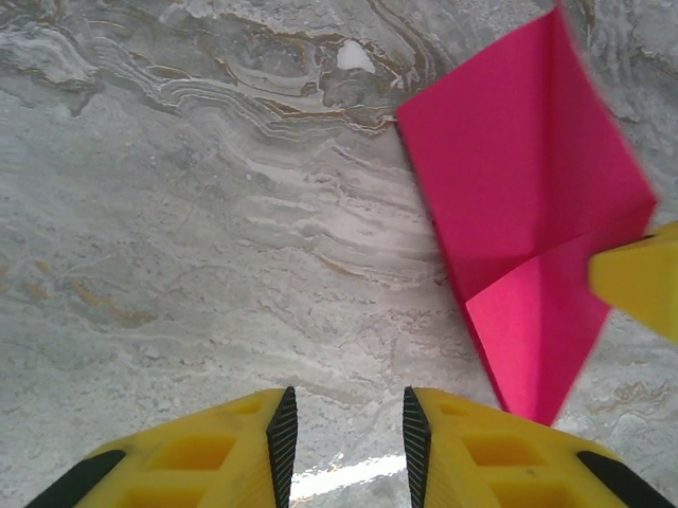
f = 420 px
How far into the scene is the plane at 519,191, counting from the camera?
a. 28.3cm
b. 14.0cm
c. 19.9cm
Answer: c
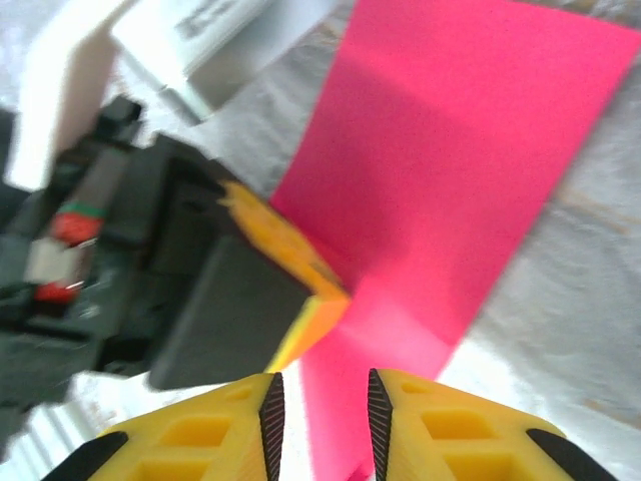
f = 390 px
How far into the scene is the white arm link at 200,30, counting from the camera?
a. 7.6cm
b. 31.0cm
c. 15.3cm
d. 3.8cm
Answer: a
